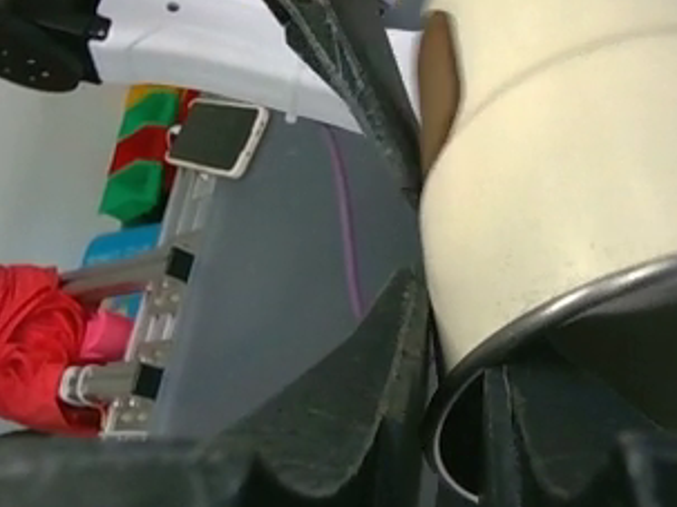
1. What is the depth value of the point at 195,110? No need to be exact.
approximately 41 inches
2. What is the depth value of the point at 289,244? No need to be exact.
approximately 33 inches
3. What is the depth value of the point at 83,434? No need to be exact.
approximately 40 inches
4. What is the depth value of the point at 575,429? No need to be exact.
approximately 3 inches
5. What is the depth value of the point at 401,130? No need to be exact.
approximately 6 inches
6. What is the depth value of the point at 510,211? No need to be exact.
approximately 4 inches
